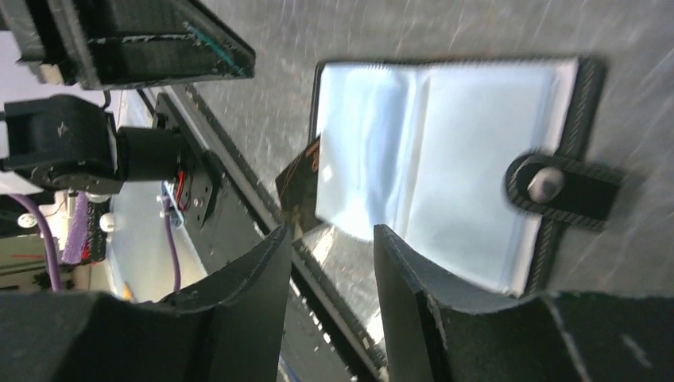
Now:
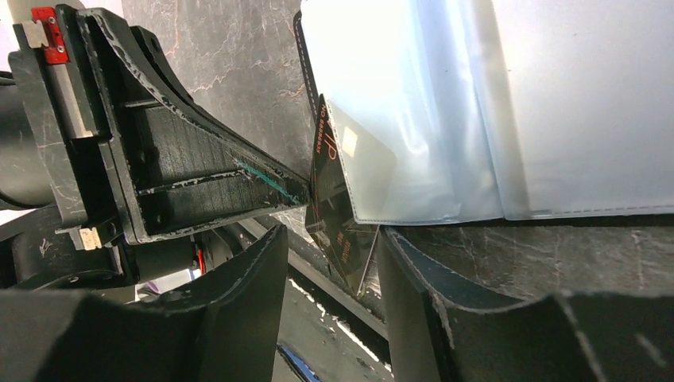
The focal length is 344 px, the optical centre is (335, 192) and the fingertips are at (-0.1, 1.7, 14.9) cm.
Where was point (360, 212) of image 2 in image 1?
[318, 208]
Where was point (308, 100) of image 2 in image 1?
[309, 120]
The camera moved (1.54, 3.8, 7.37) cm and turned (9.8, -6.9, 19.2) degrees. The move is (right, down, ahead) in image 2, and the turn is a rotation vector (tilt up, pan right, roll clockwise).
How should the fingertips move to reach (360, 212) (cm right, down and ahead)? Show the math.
In image 1: (318, 208)
Lens distortion: small
Corrected for the turn = (318, 208) rotated by (-9.8, 6.9, -19.2) degrees = (375, 265)
Disparity in y = 265 − 212 = 53 px
Pixels from centre = 265 − 192 = 73 px
Depth = (focal length × move down − pixels from centre × move ahead) / disparity = (344 × 3.8 − 73 × 7.37) / 53 = (1307.2 − 538.01) / 53 = 769.19 / 53 = 14.5 cm
Right of the camera = (x − centre x) × depth / focal length = (360 − 335) × 14.5 / 344 = 1.1 cm
Down from the camera = (y − centre y) × depth / focal length = (212 − 192) × 14.5 / 344 = 0.8 cm
From the fingertips = (right, down, depth) − fingertips = (1.1, 0.8, 14.5) − (-0.1, 1.7, 14.9) = (1.2, -0.9, -0.4) cm
Between the fingers? yes
